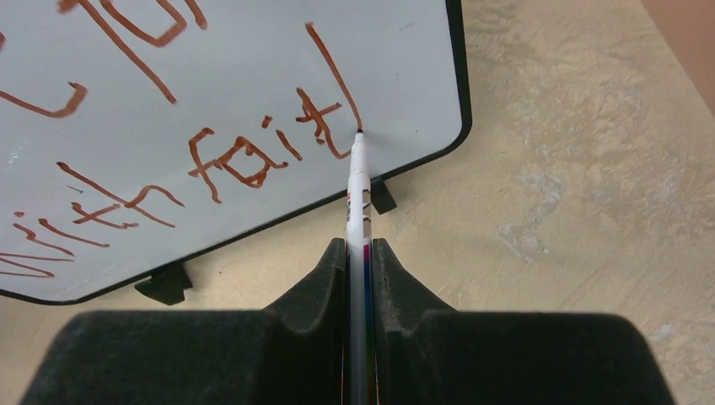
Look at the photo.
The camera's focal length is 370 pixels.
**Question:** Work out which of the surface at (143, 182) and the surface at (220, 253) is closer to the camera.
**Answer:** surface at (143, 182)

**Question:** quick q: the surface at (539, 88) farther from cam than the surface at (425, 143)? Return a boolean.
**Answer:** true

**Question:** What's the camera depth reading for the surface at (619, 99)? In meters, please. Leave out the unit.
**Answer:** 0.235

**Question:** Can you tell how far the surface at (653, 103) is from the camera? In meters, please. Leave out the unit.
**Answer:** 0.234

